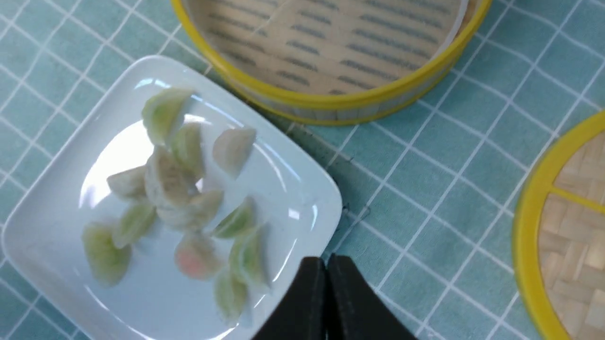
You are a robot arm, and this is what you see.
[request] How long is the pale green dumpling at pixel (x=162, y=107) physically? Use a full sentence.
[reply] The physical length of the pale green dumpling at pixel (x=162, y=107) comes to roughly 4.8 centimetres.
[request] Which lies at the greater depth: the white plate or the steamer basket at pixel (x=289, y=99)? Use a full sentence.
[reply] Looking at the white plate and the steamer basket at pixel (x=289, y=99), the one further back is the white plate.
